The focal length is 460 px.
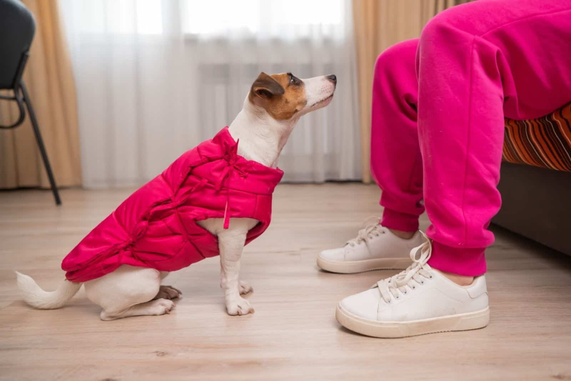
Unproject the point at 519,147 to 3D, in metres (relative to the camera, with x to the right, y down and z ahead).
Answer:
(0.68, -0.13, 1.35)

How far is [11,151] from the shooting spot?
9.80 feet

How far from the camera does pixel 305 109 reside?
1143 millimetres

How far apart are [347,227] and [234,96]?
5.00 feet

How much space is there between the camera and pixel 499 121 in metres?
0.84

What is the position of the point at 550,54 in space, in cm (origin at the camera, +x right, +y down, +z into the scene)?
(49, -25, 85)

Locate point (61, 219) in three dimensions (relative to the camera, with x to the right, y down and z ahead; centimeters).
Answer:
(-102, 13, 211)

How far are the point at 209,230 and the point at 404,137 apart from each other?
590 millimetres

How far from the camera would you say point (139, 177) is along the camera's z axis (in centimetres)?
310

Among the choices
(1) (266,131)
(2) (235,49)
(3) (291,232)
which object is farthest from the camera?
(2) (235,49)

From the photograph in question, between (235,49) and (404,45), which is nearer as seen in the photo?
(404,45)

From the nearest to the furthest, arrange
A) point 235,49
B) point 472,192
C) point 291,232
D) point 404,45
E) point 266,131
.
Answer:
point 472,192 → point 266,131 → point 404,45 → point 291,232 → point 235,49

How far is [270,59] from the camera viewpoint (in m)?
3.02

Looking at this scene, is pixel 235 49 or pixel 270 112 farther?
pixel 235 49

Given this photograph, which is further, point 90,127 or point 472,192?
point 90,127

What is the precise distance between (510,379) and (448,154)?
15.1 inches

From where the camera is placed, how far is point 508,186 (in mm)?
1576

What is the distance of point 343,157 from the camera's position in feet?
10.1

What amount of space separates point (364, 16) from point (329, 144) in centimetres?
84

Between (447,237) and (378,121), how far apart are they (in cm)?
52

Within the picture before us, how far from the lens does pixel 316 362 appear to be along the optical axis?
0.79m

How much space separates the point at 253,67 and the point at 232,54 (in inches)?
6.4

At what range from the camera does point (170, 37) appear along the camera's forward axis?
2.99m
